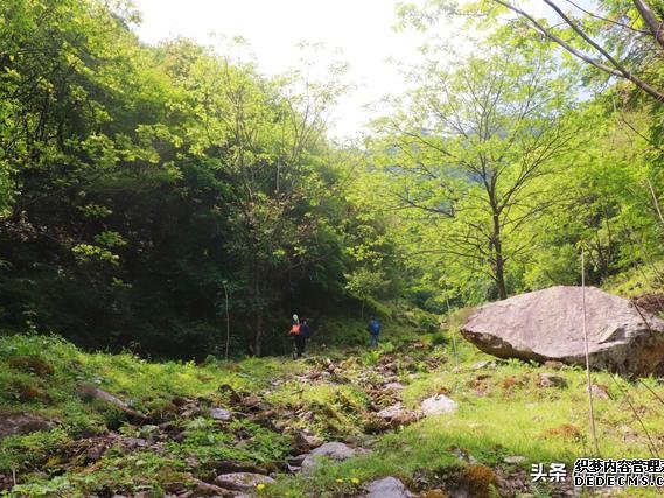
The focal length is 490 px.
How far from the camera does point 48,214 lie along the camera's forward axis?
17.2 m

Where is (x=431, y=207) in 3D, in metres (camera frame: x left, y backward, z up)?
(-2.87, -14.13, 1.21)

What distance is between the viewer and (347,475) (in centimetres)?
472

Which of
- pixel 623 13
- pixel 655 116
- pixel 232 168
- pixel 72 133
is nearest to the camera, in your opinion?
pixel 623 13

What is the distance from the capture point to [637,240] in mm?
2126

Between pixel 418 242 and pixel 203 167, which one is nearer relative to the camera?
pixel 418 242

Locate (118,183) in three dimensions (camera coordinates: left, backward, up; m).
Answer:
(7.13, -16.24, 2.18)

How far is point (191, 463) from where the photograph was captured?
500cm

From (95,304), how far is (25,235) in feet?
10.3

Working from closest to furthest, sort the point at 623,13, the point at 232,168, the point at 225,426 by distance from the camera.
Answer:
the point at 623,13 < the point at 225,426 < the point at 232,168

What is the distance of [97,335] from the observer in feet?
51.5

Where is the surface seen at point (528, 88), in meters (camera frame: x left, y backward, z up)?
(-5.02, -12.56, 4.13)

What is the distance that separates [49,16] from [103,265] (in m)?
8.95

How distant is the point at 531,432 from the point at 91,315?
14.5 m

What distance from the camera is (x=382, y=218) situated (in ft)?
79.9

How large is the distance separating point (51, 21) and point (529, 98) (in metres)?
11.9

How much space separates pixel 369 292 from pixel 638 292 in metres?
11.7

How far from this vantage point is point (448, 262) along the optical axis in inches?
585

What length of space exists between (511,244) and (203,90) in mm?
11491

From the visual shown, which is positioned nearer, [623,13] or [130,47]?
[623,13]

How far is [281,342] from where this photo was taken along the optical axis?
20686 millimetres

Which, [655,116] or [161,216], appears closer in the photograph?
[655,116]

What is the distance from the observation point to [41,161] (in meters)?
13.2
